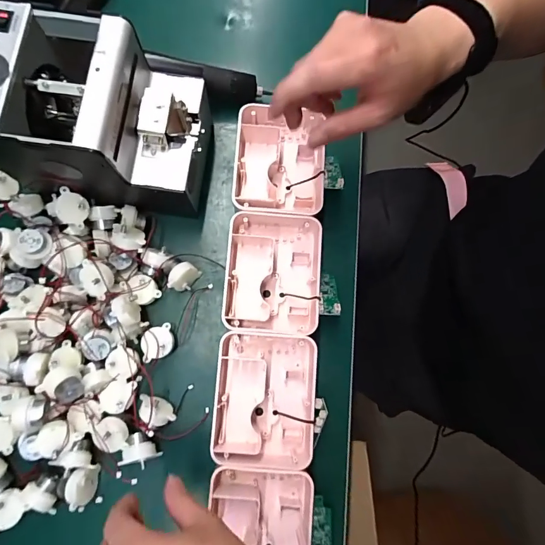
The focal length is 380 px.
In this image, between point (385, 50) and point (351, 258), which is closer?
point (385, 50)

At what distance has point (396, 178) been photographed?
0.56 meters

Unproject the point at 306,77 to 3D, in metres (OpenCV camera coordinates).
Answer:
(0.024, -0.140, 0.270)

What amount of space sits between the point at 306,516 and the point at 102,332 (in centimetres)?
27.9

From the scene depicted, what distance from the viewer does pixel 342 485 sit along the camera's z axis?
398 mm

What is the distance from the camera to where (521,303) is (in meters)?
0.41

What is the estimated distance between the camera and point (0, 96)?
0.30 meters

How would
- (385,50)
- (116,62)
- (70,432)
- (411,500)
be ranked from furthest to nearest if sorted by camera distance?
(411,500) > (70,432) > (116,62) > (385,50)

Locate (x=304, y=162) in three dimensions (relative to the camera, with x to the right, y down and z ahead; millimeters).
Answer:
(38, -130, 448)

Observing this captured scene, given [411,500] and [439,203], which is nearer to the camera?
[439,203]

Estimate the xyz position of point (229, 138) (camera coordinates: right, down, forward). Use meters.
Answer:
(-0.053, -0.164, 0.459)

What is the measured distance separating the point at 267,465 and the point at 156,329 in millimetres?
174

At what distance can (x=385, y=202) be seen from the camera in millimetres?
539

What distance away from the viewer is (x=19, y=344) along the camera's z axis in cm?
37.0

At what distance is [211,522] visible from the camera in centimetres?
27.0

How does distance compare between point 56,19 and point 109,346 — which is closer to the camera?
point 56,19

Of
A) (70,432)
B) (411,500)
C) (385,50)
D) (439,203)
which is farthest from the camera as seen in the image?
(411,500)

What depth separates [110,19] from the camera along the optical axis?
31.5cm

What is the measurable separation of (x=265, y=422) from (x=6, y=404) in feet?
0.84

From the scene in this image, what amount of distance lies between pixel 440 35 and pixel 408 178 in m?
0.27

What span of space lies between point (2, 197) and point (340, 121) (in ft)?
1.23

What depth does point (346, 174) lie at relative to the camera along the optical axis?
0.45 metres

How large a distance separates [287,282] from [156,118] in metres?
0.21
